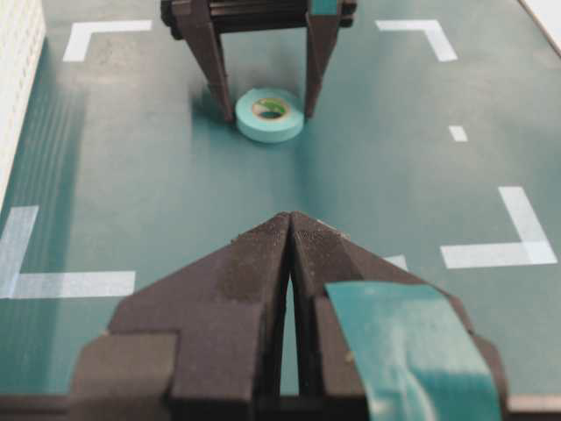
**For the tape located at (269, 114), is its width over 8.8 cm?**
No

